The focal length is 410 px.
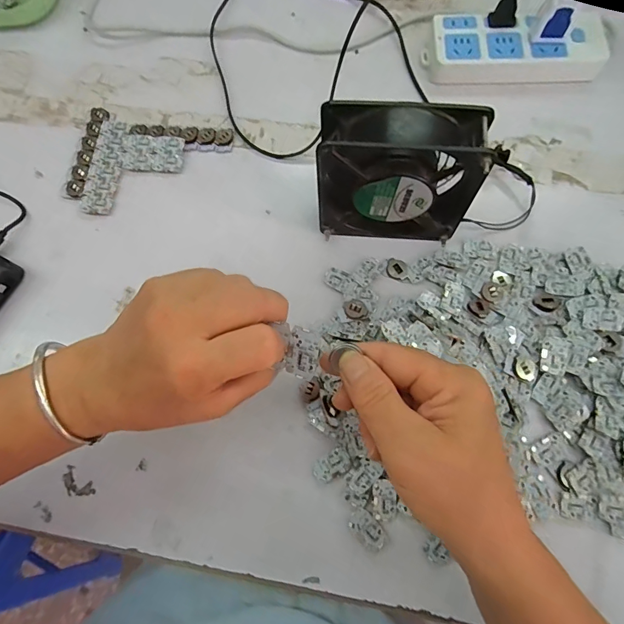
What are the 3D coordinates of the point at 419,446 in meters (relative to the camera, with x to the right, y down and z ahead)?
(0.049, 0.061, 0.185)

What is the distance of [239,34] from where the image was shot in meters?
0.46

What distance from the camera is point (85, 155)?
16.31 inches

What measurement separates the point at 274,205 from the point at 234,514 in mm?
273

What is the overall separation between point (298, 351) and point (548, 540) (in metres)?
0.24

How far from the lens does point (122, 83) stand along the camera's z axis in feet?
1.47

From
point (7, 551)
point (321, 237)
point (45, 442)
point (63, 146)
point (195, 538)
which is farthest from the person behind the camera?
point (7, 551)

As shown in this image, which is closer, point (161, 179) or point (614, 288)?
point (614, 288)

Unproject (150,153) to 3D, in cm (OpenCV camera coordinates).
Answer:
(-16.2, -16.0, 40.8)

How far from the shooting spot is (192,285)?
21.5 cm

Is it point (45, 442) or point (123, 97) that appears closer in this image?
point (45, 442)

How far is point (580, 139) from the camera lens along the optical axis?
39.7 cm

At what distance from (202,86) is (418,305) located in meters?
0.33

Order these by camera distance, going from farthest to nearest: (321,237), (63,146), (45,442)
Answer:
(63,146), (321,237), (45,442)

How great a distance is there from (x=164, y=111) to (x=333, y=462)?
395 mm

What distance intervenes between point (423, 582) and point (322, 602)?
7.4 cm

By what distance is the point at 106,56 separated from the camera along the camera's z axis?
1.515 ft

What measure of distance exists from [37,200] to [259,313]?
0.33 metres

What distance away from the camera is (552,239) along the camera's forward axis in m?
0.36

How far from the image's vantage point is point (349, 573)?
0.29 metres

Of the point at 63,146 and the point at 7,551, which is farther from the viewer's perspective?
the point at 7,551

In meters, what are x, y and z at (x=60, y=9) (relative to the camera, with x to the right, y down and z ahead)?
(-0.301, -0.362, 0.486)

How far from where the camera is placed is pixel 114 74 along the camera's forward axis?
45.3 cm
